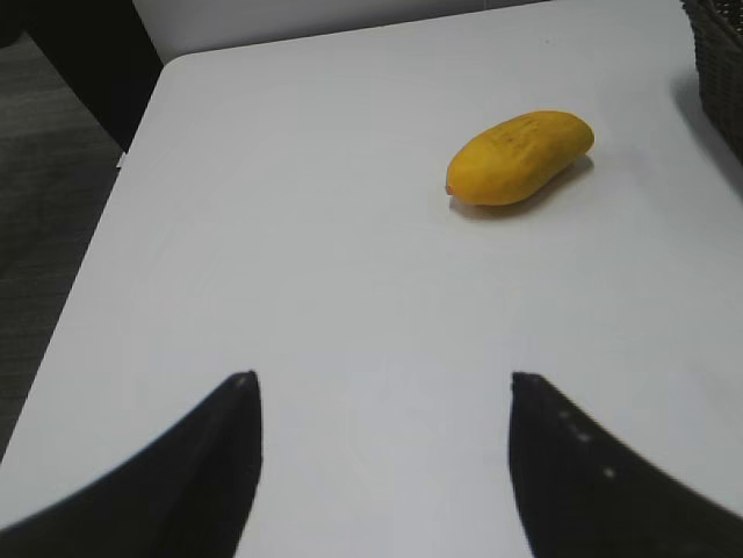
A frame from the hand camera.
Guess the length of the yellow-orange fruit at pixel 520,158. Reply in plain English.
I'd say 11.5 centimetres.
Determine whether the yellow-orange fruit at pixel 520,158 is narrower than 10 centimetres.
yes
Estimate depth: the yellow-orange fruit at pixel 520,158. Reply in plain English.
Maybe 41.4 centimetres.
Estimate the camera's range to the basket at pixel 716,35. Reply in plain English.
It's 39.6 centimetres away.
